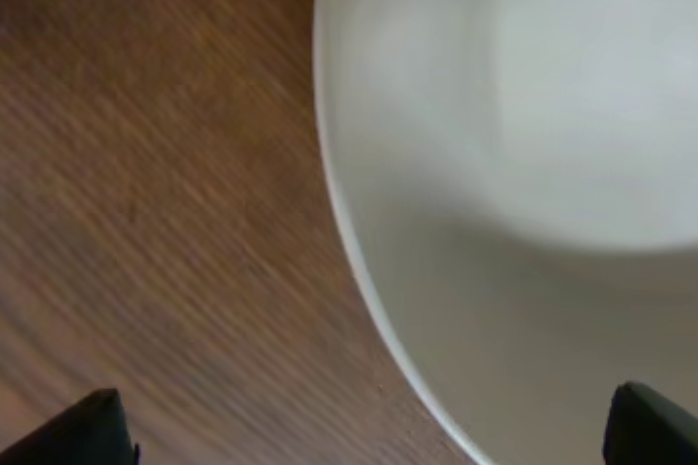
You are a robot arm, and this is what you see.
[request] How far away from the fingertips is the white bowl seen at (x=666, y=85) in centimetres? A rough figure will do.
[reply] 12 centimeters
